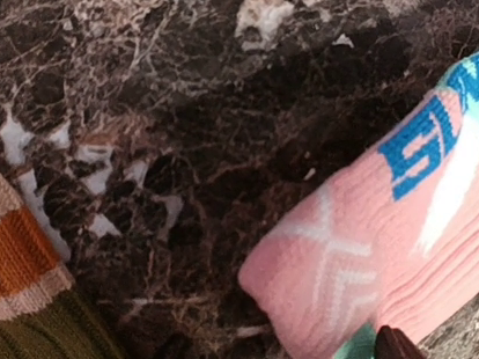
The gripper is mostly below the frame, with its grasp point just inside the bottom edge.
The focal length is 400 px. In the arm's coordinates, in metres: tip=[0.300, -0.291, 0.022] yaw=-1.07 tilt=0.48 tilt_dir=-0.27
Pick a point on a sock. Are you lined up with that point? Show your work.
Sock: pixel (315, 277)
Where the gripper would land: (288, 351)
Gap right in the picture ~ 0.004 m
Gap up in the picture ~ 0.025 m
Picture right, in the arm's axes = (cos(yaw), sin(yaw)) = (cos(-1.07), sin(-1.07)) = (0.480, -0.877)
Picture up, in the arm's axes = (-sin(yaw), cos(yaw)) = (0.877, 0.480)
Move = gap right * picture right + gap up * picture up = 0.004 * (0.480, -0.877) + 0.025 * (0.877, 0.480) = (0.024, 0.008) m
Goal = tip + move = (0.300, -0.291) + (0.024, 0.008) = (0.324, -0.283) m
Distance to move = sqrt(0.024**2 + 0.008**2) = 0.025 m
Lined up (within 0.02 m)? 0.025 >= 0.02, so no
